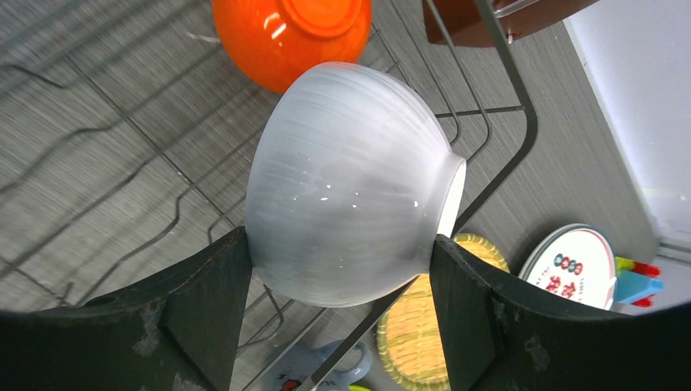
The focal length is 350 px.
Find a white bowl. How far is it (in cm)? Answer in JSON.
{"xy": [358, 171], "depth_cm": 12.5}
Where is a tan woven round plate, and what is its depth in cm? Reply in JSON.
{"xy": [409, 341], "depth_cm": 37.0}
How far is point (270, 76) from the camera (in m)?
0.23
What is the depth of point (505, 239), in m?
0.42
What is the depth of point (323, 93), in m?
0.13
